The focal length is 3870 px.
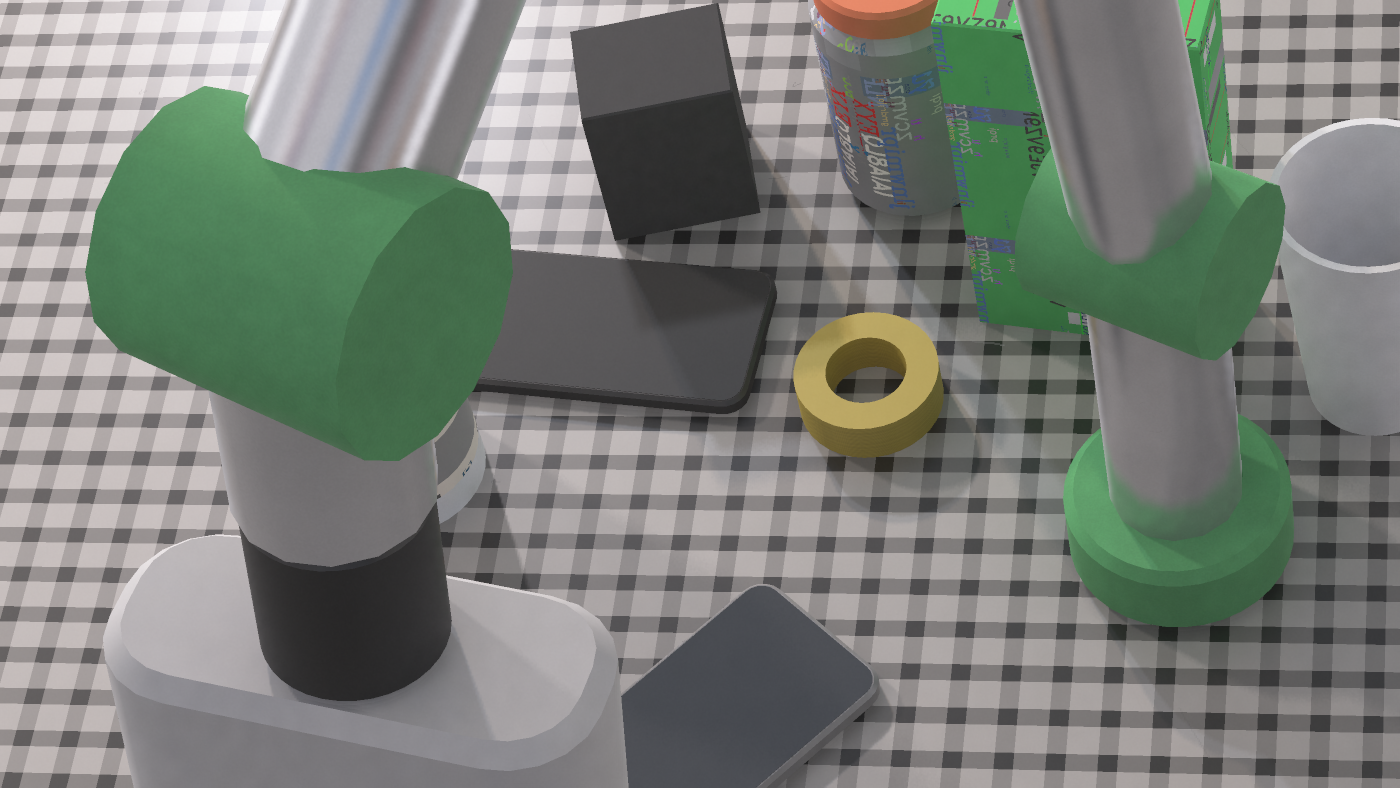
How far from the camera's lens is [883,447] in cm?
150.7

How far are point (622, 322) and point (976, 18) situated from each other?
0.23 meters

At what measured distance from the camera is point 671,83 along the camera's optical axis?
1.54m

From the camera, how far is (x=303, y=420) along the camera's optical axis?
841 millimetres

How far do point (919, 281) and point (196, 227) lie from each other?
29.52 inches

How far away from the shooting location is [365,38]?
83.7cm

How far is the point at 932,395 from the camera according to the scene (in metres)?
1.50

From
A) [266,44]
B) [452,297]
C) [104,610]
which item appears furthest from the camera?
[266,44]

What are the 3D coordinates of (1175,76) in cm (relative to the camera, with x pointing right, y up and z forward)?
(15.0, 10.0, 122.2)

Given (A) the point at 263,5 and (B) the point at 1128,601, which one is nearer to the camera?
(B) the point at 1128,601

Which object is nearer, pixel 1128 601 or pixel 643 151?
pixel 1128 601

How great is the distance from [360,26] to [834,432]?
68.6 cm

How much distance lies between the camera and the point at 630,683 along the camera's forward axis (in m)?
1.47

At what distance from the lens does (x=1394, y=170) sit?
143.9cm

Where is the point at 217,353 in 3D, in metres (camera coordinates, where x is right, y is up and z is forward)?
(-0.105, 0.009, 0.842)

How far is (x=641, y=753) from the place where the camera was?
1436 mm

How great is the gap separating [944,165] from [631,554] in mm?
204
